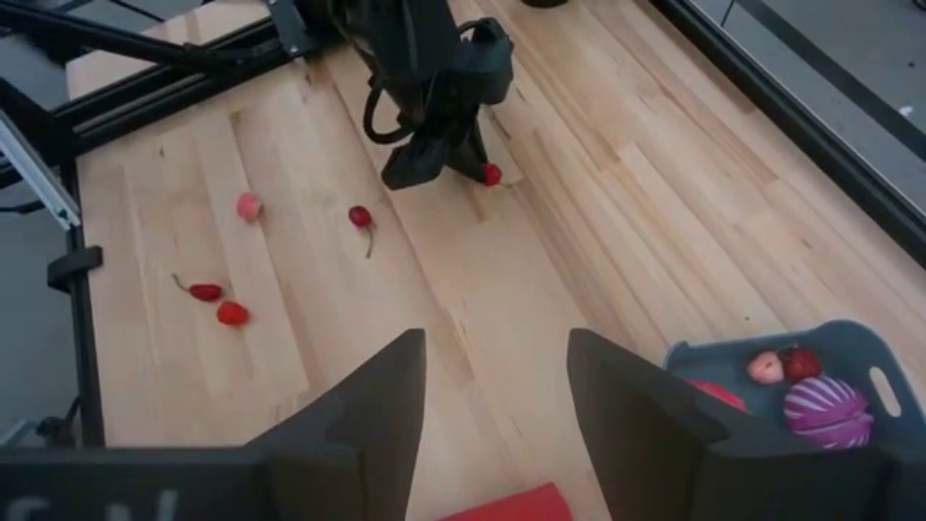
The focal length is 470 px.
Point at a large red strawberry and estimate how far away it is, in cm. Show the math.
Pixel: (799, 359)
Opposite edges: (783, 367), (817, 358)
Size in the image = √((817 - 783)² + (367 - 358)²) = 35 px
Physical size ≈ 2.6 cm
Depth = focal length · physical size / size in the image = 470 · 2.6 / 35 = 34.9 cm
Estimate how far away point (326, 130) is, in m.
0.551
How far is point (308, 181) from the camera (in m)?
0.523
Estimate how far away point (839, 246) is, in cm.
41.5
